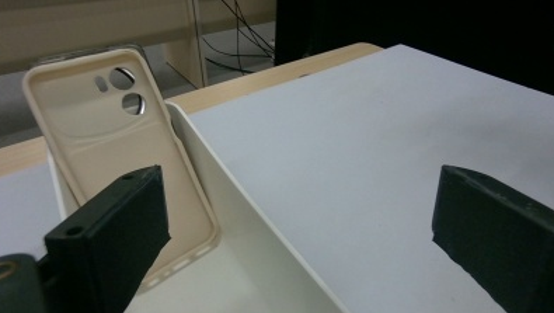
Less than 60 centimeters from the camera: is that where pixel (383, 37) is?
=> no
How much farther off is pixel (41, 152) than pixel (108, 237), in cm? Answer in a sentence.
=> The extra depth of pixel (41, 152) over pixel (108, 237) is 31.9 centimeters.
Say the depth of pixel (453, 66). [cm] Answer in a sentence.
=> Measured from the camera, pixel (453, 66) is 57.2 centimeters away.
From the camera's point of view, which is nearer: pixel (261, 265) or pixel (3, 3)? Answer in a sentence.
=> Between pixel (261, 265) and pixel (3, 3), the one more in the foreground is pixel (261, 265).
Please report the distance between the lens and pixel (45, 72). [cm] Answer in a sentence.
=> The depth of pixel (45, 72) is 20.6 centimeters.
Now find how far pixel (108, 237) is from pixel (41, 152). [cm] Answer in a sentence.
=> A string stretched from pixel (41, 152) to pixel (108, 237) would measure 41.6 centimeters.
